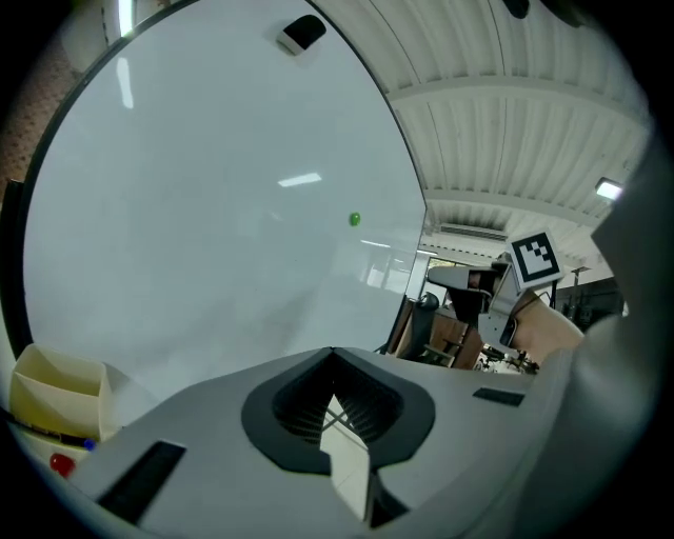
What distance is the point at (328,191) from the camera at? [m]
0.28 m.
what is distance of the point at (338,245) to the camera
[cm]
34 cm.
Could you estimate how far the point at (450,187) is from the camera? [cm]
218 cm.
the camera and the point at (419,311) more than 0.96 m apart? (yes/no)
Yes.
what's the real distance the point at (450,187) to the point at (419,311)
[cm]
221 cm.
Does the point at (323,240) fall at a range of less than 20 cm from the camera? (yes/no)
No.
